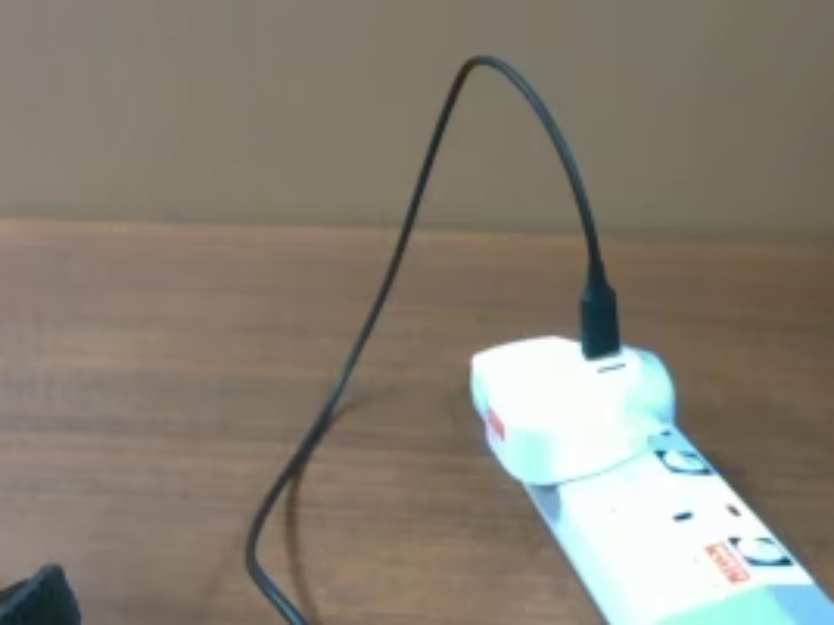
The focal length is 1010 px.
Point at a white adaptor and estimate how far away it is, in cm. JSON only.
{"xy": [723, 620], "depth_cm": 31.5}
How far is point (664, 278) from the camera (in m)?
0.591
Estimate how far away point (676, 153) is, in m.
0.630
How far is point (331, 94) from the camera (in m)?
0.624
